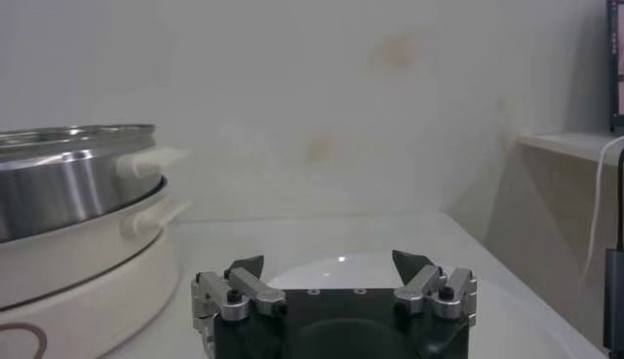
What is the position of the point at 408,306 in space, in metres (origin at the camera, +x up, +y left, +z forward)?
(-0.055, -0.041, 0.144)

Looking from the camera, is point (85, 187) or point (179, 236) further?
point (179, 236)

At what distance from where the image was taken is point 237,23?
1.960 feet

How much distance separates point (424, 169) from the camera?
66.9cm

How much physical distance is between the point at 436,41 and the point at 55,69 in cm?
73.5

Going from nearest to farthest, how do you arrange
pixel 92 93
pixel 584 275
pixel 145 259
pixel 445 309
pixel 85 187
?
pixel 445 309, pixel 85 187, pixel 145 259, pixel 92 93, pixel 584 275

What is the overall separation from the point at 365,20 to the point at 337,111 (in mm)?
171

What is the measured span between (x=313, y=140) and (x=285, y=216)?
0.566 feet

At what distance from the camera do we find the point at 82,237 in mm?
293

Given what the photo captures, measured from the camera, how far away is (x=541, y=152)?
0.655 m

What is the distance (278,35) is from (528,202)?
61.9 cm

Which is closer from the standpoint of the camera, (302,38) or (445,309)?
(445,309)

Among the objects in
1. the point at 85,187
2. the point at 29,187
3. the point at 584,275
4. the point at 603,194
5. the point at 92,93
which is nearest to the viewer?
the point at 29,187

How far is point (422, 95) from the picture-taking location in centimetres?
62.8

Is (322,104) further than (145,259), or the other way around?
(322,104)

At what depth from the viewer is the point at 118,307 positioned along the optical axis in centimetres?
32.9

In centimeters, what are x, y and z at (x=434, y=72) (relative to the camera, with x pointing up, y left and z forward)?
(21.1, -22.7, 61.6)

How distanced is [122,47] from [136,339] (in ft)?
1.746

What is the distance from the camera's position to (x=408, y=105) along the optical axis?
634 millimetres

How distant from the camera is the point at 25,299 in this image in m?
0.274

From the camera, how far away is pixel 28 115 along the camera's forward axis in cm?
65.0

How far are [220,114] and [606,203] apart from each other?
2.295ft

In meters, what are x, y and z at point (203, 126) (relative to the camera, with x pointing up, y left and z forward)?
(0.114, 0.226, 0.648)
